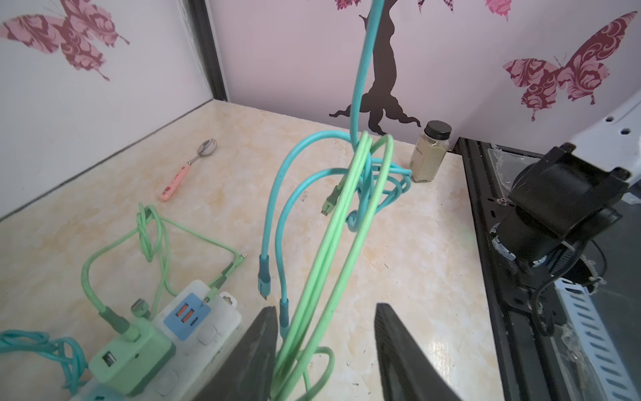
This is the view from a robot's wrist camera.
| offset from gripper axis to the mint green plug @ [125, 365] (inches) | left by 6.0, then down by 3.9 |
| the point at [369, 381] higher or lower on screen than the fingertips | lower |
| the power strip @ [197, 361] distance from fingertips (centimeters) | 19.1 |
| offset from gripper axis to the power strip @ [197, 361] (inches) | left by 4.6, then down by 5.5 |
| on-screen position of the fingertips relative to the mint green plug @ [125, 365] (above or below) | above |
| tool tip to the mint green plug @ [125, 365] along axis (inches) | 1.4 |
